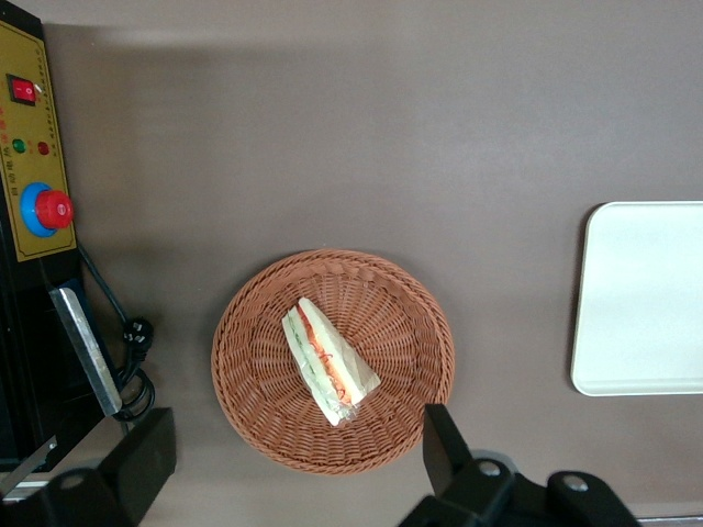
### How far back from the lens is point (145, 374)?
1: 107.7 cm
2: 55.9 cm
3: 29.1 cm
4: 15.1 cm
2

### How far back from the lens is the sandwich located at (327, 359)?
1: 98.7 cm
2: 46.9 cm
2

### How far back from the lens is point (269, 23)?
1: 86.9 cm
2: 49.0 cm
2

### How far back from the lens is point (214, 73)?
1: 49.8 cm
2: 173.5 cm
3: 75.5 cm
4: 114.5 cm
1

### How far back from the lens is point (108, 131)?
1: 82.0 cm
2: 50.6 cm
2

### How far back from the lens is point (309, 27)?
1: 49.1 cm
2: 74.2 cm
1

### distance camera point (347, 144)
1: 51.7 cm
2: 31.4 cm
1

